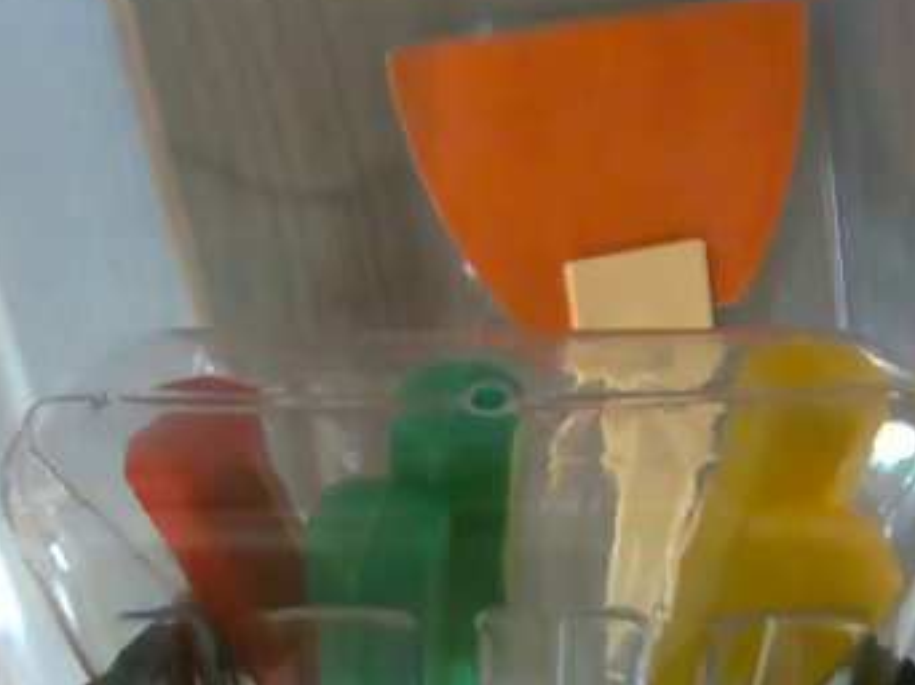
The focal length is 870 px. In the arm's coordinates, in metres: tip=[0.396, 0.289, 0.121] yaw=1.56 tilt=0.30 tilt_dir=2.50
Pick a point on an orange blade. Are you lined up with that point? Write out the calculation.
Orange blade: pixel (603, 129)
Spot straight below the gripper: (396, 353)
Error right in the image ≈ 0.048 m
Error up in the image ≈ 0.056 m
Image right, in the arm's axes = (cos(yaw), sin(yaw)) = (cos(1.56), sin(1.56)) = (0.011, 1.000)
Image up, in the arm's axes = (-sin(yaw), cos(yaw)) = (-1.000, 0.011)
Move = error right × image right + error up × image up = 0.048 × (0.011, 1.000) + 0.056 × (-1.000, 0.011) = (-0.055, 0.049) m
Target = tip + move = (0.396, 0.289) + (-0.055, 0.049) = (0.341, 0.338) m
Distance to move = √((-0.055)² + 0.049²) = 0.074 m
Lined up (within 0.02 m)? 0.074 ≥ 0.02, so no
